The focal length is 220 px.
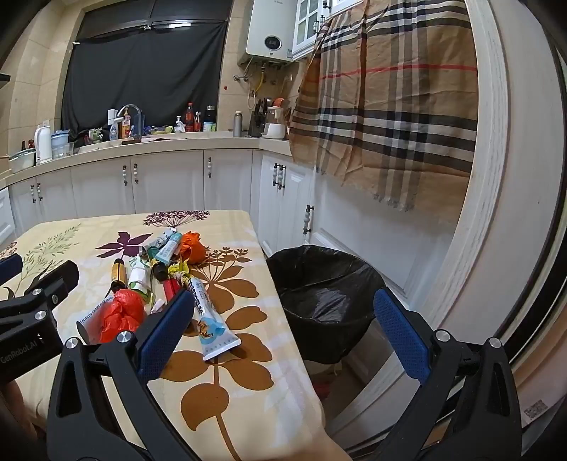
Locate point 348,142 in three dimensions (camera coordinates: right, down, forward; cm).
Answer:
(16.3, -22.0, 51.4)

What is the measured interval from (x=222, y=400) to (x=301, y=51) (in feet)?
5.434

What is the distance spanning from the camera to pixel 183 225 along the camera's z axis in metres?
0.450

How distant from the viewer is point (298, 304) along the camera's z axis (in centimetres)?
50.6

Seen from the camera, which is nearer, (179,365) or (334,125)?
(179,365)

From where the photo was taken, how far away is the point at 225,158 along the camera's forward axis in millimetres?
1189

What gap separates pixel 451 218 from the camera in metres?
0.320

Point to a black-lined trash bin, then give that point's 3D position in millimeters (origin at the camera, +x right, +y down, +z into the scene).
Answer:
(324, 298), at (98, 171, 513)

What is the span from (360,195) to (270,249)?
80.4 centimetres

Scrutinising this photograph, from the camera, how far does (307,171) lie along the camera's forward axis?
826 mm

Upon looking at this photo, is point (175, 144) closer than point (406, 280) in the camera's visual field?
No

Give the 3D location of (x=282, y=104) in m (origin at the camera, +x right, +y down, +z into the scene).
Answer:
(-0.018, -0.970, 1.509)

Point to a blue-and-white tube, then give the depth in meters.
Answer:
(211, 321), 0.197 meters

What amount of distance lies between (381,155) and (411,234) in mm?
193

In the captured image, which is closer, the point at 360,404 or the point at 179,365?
the point at 179,365

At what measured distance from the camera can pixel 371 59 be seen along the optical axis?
0.376m

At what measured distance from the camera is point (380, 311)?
0.104 metres

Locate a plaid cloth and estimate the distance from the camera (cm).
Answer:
(390, 106), 37.8 cm

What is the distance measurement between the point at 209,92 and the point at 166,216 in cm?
148.6

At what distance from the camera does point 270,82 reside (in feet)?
5.019
